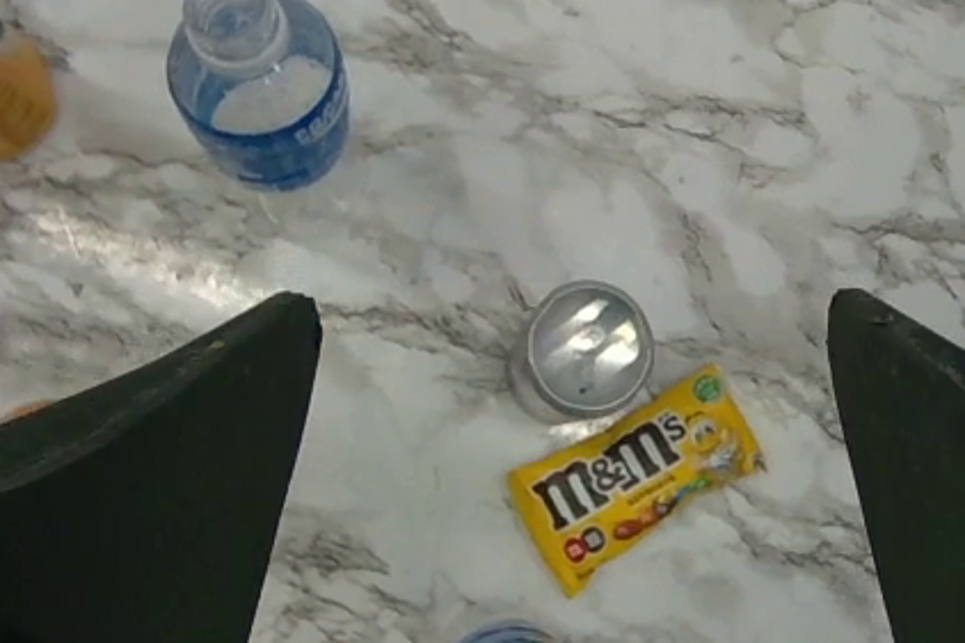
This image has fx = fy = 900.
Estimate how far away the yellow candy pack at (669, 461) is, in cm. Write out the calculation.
Physical span ≈ 11.9 cm
Edges: (534, 537), (743, 420)
Span in the image = √((743 - 534)² + (537 - 420)²) = 240 px
Distance = focal length · physical span / span in the image = 900 · 11.9 / 240 = 44.6 cm
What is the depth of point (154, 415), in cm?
9.6
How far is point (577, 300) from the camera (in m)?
0.343
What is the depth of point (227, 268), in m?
0.458
